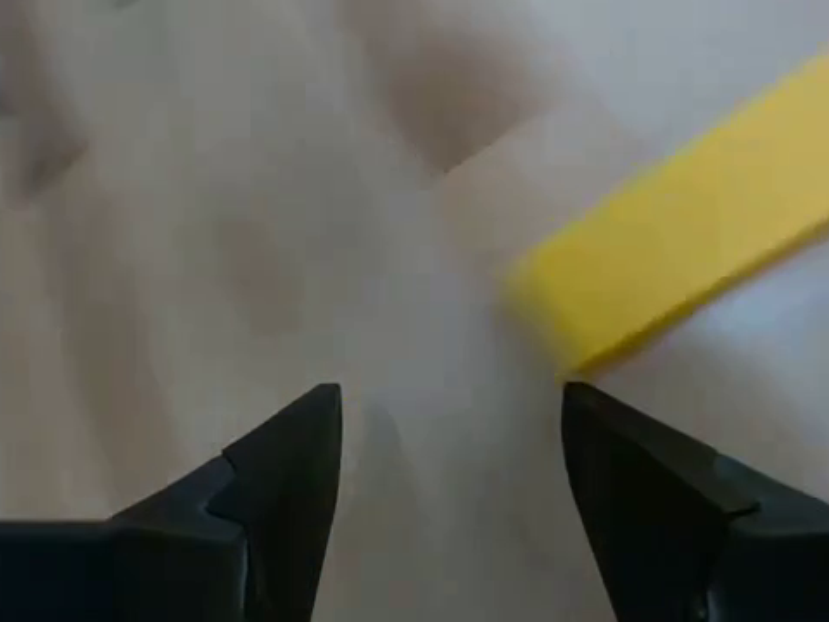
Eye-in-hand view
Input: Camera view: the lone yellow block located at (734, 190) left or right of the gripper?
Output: right
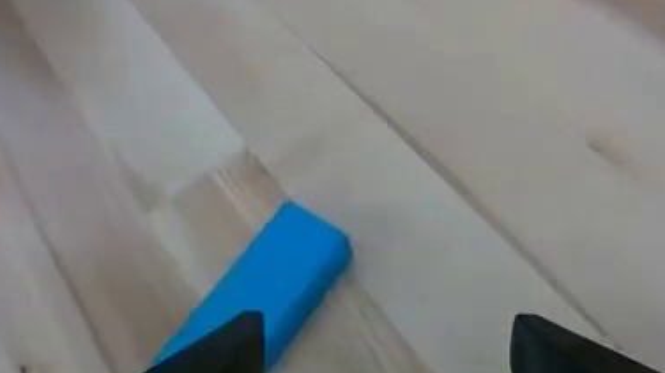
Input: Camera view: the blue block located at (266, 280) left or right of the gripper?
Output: left
